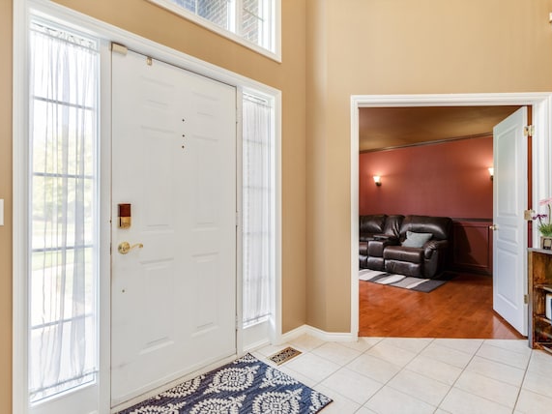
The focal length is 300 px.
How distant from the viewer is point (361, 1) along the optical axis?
2.75 metres

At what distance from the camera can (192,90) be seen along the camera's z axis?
211cm

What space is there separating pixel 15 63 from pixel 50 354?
147 cm

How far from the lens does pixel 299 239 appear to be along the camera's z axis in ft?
9.48

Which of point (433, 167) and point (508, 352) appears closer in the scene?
point (508, 352)

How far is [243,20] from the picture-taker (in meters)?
2.49

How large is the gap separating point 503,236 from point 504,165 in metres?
0.79

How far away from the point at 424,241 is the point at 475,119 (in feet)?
7.00

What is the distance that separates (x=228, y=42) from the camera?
2.27 meters

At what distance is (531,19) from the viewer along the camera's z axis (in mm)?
2684

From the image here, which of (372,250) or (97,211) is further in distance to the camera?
(372,250)

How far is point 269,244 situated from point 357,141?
124 cm

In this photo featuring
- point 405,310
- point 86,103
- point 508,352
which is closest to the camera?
point 86,103

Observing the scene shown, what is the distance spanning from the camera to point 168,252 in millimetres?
1980

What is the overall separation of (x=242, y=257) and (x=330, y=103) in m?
1.62

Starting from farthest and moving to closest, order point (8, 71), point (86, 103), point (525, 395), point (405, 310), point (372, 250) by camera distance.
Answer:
point (372, 250)
point (405, 310)
point (525, 395)
point (86, 103)
point (8, 71)

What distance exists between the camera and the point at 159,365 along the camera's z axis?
1935 mm

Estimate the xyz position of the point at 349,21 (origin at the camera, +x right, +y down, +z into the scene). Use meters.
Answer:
(0.67, -1.70, 2.76)

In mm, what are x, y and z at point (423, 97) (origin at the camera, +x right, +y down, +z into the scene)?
(1336, -995, 2742)

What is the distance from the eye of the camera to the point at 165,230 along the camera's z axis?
6.44 ft

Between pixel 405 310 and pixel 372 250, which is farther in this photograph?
pixel 372 250

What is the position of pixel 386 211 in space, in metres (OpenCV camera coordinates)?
(2.55, 0.10, 6.99)

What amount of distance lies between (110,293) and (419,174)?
631cm
